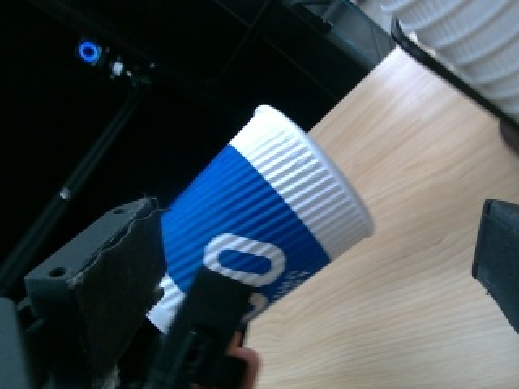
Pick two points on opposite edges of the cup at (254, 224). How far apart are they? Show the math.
True size ≈ 9.3 cm
Edge pixels: (151, 320), (327, 159)
Size in the image = √((327 − 151)² + (320 − 159)²) = 239 px
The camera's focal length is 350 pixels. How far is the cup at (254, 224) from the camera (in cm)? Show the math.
Distance = focal length × true size ÷ size in the image = 350 × 9.3 ÷ 239 = 13.6 cm
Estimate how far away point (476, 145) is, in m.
0.289
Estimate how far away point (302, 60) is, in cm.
137.4
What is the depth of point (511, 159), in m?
0.252
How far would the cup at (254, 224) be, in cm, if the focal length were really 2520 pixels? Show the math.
Distance = focal length × true size ÷ size in the image = 2520 × 9.3 ÷ 239 = 98.1 cm
